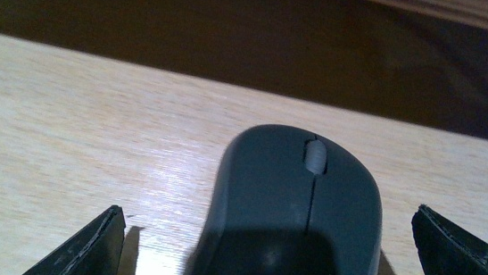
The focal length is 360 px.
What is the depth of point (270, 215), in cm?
9.7
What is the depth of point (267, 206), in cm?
9.9
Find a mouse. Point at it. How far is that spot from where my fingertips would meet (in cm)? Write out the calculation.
Where the fingertips would meet: at (264, 220), depth ≈ 10.0 cm
Mouse: at (290, 235), depth ≈ 9.4 cm
Ahead = object depth - fingertip depth = 9.4 - 10.0 = -0.6 cm
Right of the fingertips ≈ 0.6 cm
Down from the fingertips ≈ 0.2 cm
Total distance = √(ahead² + right² + down²) = √((-0.6)² + 0.6² + 0.2²) = 0.9 cm
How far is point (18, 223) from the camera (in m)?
0.116
